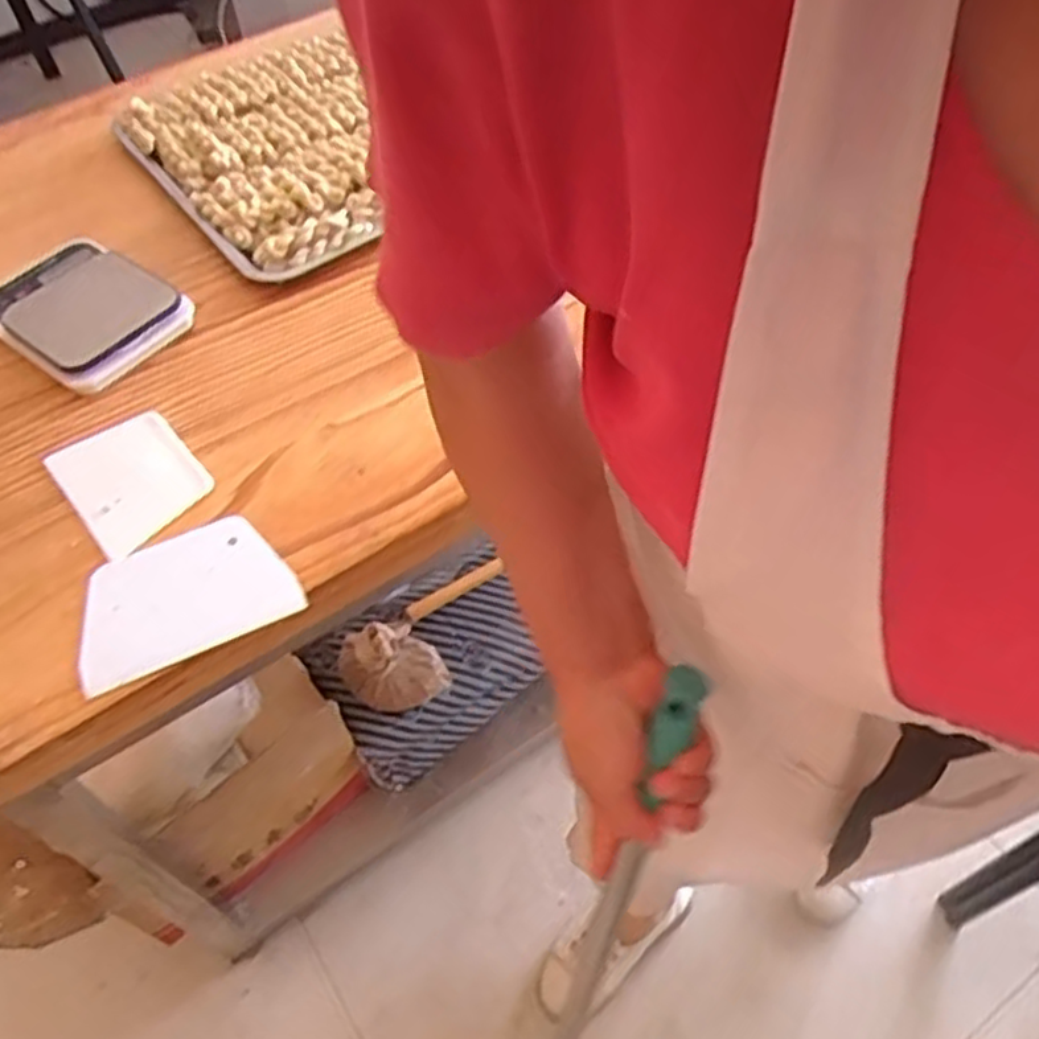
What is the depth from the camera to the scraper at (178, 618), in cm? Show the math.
Opposite edges: (77, 664), (294, 573)
Real span across the line of sight ≈ 17.2 cm
Apparent span = √((294 - 77)² + (664 - 573)²) = 235 px
Focal length ≈ 900 px
Distance = focal length · real span / apparent span = 900 · 17.2 / 235 = 65.9 cm
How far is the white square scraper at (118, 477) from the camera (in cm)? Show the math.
Opposite edges: (76, 514), (183, 442)
Real span across the line of sight ≈ 10.1 cm
Apparent span = √((183 - 76)² + (514 - 442)²) = 129 px
Distance = focal length · real span / apparent span = 900 · 10.1 / 129 = 70.5 cm
